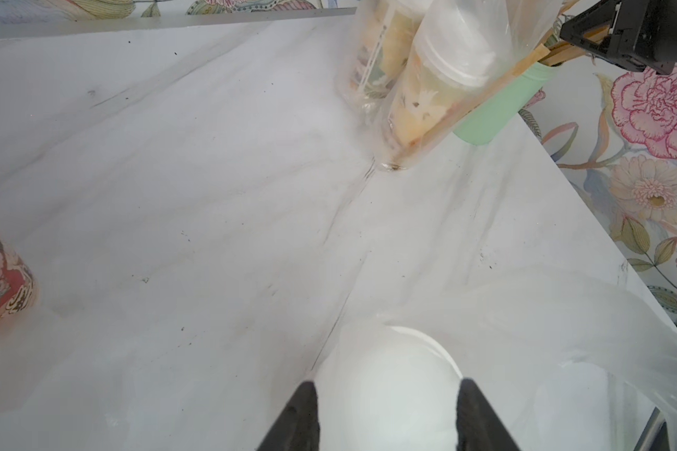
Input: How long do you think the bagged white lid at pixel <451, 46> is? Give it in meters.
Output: Approx. 0.073 meters.
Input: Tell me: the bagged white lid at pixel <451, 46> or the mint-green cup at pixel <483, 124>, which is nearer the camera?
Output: The bagged white lid.
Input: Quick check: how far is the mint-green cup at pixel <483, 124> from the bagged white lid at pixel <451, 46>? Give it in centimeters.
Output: Approx. 22.7 centimeters.
